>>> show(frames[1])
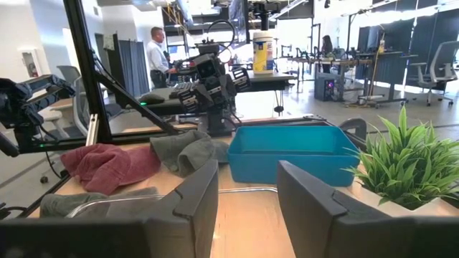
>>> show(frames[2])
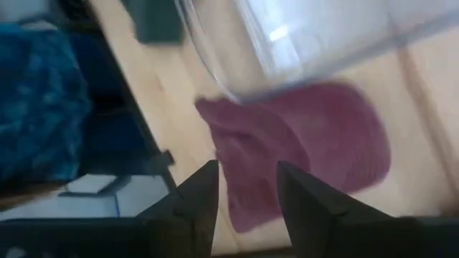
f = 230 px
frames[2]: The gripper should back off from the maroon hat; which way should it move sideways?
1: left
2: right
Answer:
1
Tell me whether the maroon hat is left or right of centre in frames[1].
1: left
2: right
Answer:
1
